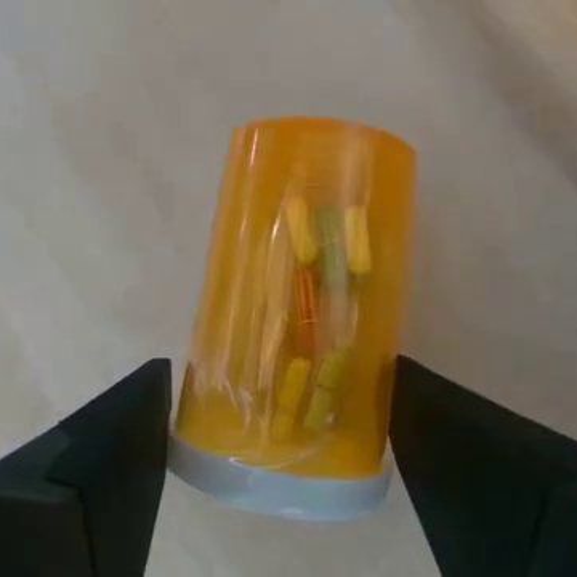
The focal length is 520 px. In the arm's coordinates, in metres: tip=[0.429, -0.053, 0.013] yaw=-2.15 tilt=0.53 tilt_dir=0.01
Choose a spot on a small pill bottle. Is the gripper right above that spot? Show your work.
Small pill bottle: pixel (281, 431)
Where the gripper would land: (281, 383)
Offset right in the picture ≈ 0.005 m
Offset up in the picture ≈ -0.006 m
Picture right, in the arm's axes = (cos(yaw), sin(yaw)) = (cos(-2.15), sin(-2.15)) = (-0.547, -0.837)
Picture up, in the arm's axes = (-sin(yaw), cos(yaw)) = (0.837, -0.547)
Move = offset right × picture right + offset up × picture up = 0.005 × (-0.547, -0.837) + (-0.006) × (0.837, -0.547) = (-0.008, -0.001) m
Goal = tip + move = (0.429, -0.053) + (-0.008, -0.001) = (0.421, -0.054) m
Distance to move = √((-0.008)² + (-0.001)²) = 0.008 m
Lined up (within 0.02 m)? 0.008 < 0.02, so yes
